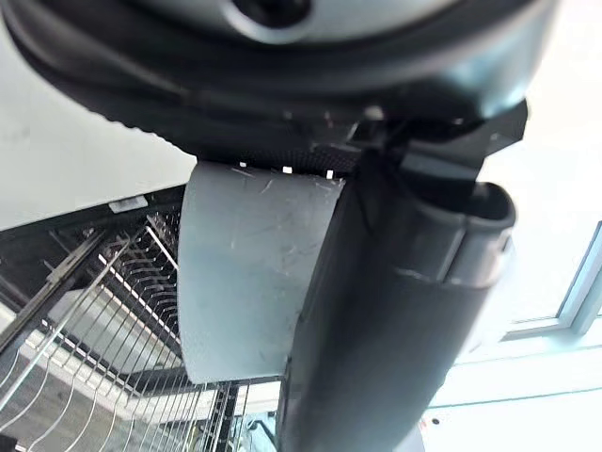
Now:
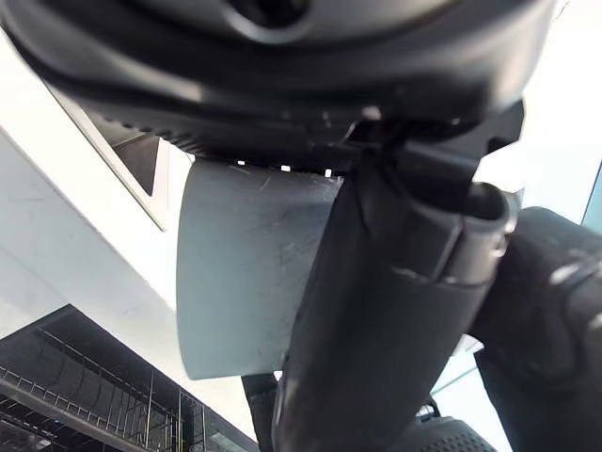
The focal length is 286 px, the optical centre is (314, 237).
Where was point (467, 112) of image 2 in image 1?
on the gripper
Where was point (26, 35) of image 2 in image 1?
on the gripper
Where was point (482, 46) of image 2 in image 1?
on the gripper
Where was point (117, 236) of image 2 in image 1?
hidden
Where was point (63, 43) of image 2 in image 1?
on the gripper
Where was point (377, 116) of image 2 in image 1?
on the gripper
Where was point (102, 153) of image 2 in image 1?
hidden
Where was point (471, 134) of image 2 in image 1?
on the gripper
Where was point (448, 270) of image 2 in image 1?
on the gripper
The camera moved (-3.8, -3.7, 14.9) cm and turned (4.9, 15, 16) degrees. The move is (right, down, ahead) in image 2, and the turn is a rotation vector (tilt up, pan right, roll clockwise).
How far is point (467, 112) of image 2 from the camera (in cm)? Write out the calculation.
Same point in image 1: it moves with the camera, so can't triangulate
Depth by eye ~ 5.0 cm
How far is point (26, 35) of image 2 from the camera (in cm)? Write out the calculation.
Same point in image 1: it moves with the camera, so can't triangulate
Depth by eye ~ 4.1 cm
